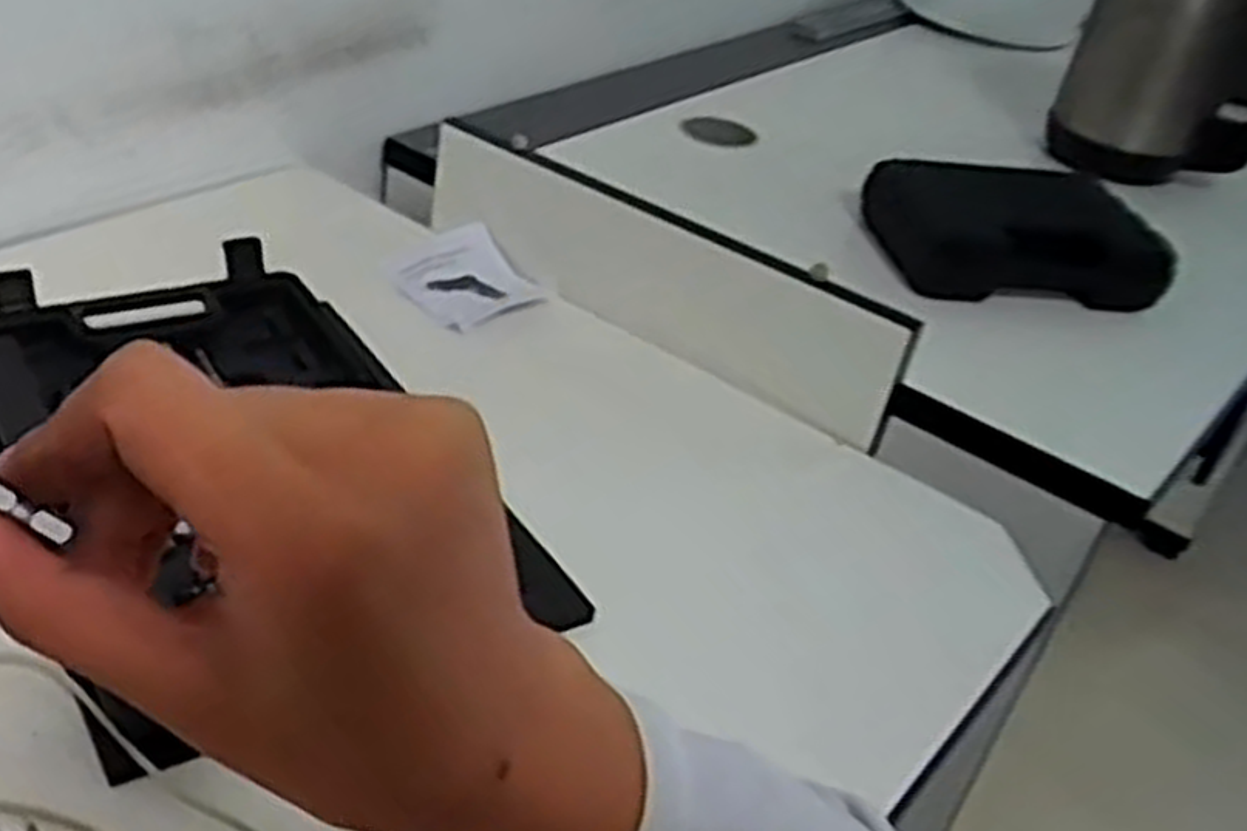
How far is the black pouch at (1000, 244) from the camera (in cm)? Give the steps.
Edges: (865, 224), (1173, 248)
True size ≈ 27.0 cm
Apparent size = √((1173 − 865)² + (248 − 224)²) = 309 px
Focal length ≈ 1200 px
Distance from the camera = focal length × true size / apparent size = 1200 × 27.0 / 309 = 104.9 cm
